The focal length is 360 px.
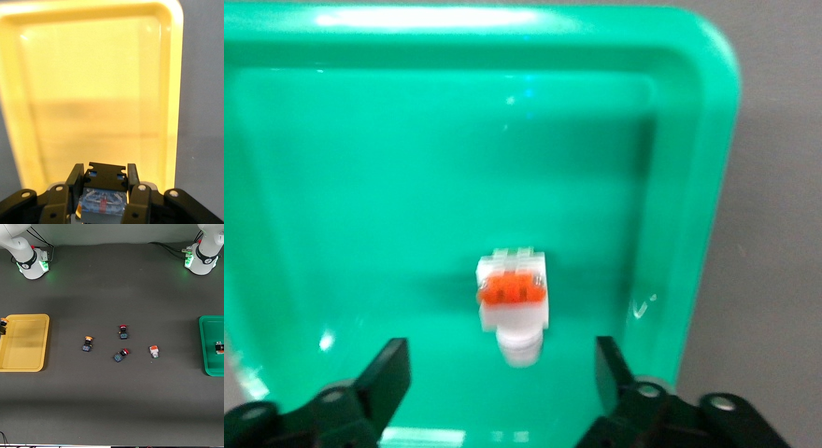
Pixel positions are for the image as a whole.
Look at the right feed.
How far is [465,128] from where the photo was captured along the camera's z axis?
18.9 cm

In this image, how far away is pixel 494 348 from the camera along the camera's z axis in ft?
0.812

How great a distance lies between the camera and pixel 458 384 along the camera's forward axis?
0.262 m

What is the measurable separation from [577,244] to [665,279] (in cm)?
5.2

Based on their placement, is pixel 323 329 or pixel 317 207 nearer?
pixel 317 207

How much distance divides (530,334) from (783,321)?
167 millimetres

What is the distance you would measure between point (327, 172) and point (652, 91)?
177mm

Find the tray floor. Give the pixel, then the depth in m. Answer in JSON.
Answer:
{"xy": [411, 169], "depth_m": 0.198}

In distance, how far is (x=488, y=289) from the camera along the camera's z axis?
0.639ft

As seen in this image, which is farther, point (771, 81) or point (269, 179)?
point (269, 179)

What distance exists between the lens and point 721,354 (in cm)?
24.5

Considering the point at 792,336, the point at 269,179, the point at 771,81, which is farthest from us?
the point at 792,336

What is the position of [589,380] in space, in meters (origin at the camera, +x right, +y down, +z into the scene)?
(0.045, 0.109, 0.257)

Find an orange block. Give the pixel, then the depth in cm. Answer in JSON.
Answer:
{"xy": [513, 299], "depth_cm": 19.5}

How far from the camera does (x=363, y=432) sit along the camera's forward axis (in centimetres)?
8.6

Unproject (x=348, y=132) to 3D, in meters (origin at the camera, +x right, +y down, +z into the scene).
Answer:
(-0.095, -0.051, 0.191)

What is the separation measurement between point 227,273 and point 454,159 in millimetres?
139

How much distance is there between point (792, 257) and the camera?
214 millimetres

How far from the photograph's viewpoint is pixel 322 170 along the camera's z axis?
7.85 inches
